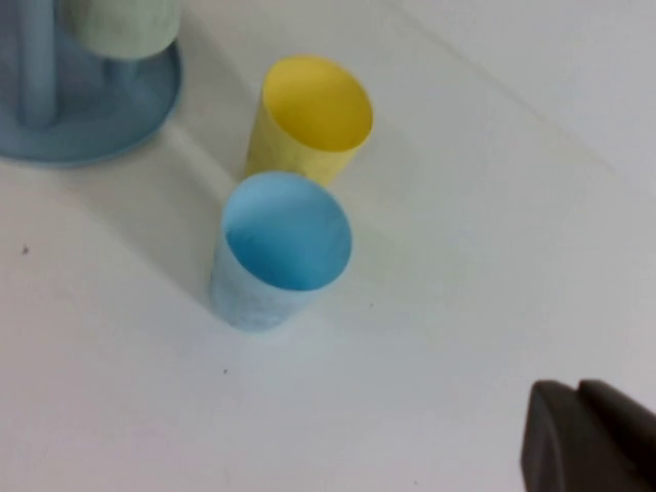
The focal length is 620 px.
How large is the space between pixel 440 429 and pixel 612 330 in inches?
7.49

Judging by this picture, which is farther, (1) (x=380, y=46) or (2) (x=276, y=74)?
(1) (x=380, y=46)

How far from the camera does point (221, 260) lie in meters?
0.337

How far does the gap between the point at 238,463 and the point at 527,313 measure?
0.835 feet

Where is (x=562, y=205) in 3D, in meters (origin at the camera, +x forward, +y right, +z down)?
(0.555, 0.209, -0.048)

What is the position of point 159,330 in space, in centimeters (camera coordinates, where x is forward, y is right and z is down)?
(38.1, -10.2, 4.4)

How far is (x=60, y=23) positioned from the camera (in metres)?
0.381

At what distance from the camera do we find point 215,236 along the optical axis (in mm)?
423

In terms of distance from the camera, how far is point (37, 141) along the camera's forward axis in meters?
0.408

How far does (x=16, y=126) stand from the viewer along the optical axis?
0.408 meters

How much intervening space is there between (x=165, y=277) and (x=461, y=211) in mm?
248

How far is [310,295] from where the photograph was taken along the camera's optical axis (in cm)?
33.3

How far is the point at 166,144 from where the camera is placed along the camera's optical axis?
0.444 metres

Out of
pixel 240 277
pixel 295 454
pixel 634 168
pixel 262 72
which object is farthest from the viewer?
pixel 634 168

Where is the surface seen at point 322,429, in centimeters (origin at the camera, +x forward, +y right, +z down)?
(38.7, -0.2, 10.6)

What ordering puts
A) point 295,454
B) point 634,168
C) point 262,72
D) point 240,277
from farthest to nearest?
point 634,168
point 262,72
point 295,454
point 240,277

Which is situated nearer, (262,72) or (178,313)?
(178,313)

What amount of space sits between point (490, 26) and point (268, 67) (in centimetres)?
21.0

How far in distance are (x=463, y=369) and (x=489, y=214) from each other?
14.5 centimetres

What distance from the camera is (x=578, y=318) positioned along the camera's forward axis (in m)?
0.502

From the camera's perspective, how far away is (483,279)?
487mm

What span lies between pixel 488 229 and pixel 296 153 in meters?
0.205

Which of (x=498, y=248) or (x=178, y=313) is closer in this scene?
(x=178, y=313)
